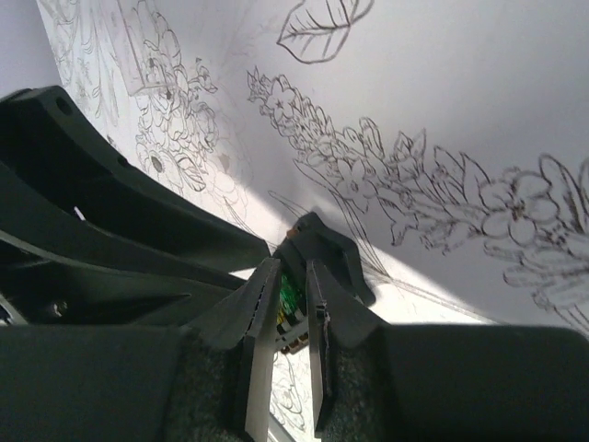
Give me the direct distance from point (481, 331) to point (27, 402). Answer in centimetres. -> roughly 4.1 centimetres
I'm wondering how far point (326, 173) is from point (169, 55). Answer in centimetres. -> roughly 15.2 centimetres
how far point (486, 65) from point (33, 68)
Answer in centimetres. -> roughly 63.0 centimetres
